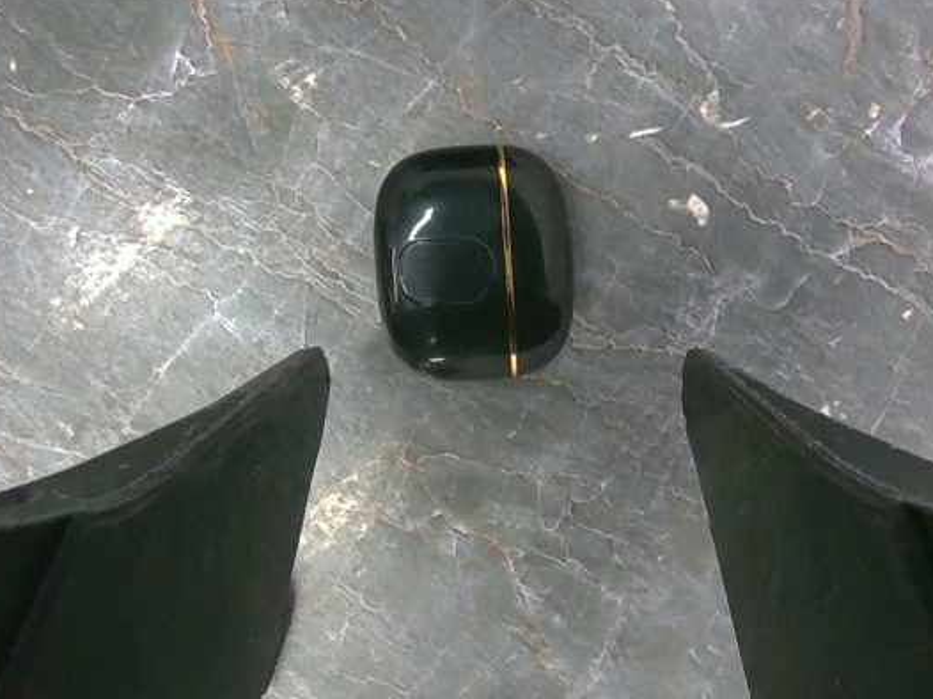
Before I do anything, I need to know how wide the black charging case is. Answer in centimeters. Reply in plain English.
Side to side, the width of the black charging case is about 4.3 cm.
Depth estimate for the black charging case, please. Answer in centimeters. Reply in plain English.
The black charging case appears at a camera distance of 14.8 cm.
